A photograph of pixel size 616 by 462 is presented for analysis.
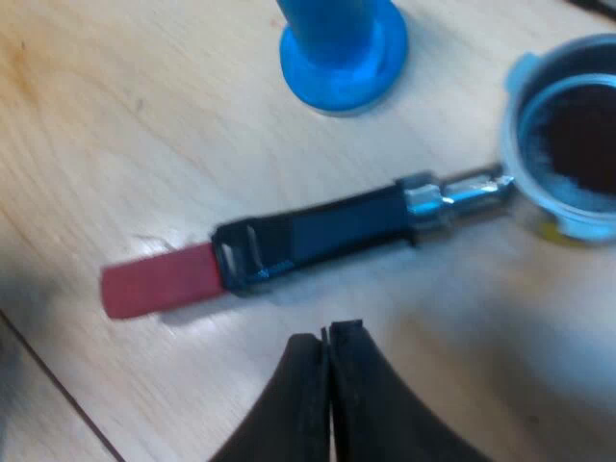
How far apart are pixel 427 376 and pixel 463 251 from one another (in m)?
0.047

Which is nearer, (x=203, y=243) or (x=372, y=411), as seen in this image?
(x=372, y=411)

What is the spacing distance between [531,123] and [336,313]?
0.096 metres

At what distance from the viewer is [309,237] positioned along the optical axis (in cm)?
20.3

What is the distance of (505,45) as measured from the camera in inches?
8.77

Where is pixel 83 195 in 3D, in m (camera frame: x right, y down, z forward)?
(-0.103, -0.020, 0.262)

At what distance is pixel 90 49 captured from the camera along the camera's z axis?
0.275m

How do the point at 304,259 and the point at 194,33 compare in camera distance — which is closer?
the point at 304,259

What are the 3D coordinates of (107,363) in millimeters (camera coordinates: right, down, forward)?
(-87, 50, 245)

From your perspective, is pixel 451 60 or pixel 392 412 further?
pixel 451 60

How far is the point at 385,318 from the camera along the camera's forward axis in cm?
21.8

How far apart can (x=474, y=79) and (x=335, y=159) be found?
0.198ft

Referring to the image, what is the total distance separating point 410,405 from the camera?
8.3cm

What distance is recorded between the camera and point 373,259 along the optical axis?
0.732 feet

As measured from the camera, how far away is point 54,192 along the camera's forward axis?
0.875ft

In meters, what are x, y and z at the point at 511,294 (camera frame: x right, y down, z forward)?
(0.069, 0.018, 0.208)

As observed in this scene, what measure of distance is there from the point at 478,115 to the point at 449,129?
1.2 centimetres

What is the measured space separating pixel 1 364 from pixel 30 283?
37mm

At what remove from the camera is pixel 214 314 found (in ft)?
0.776

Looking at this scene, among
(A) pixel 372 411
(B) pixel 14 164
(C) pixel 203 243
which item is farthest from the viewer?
(B) pixel 14 164

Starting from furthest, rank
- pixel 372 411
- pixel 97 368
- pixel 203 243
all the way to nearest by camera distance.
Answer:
pixel 97 368 > pixel 203 243 > pixel 372 411

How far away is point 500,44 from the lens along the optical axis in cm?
22.3

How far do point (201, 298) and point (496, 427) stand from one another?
11.3cm
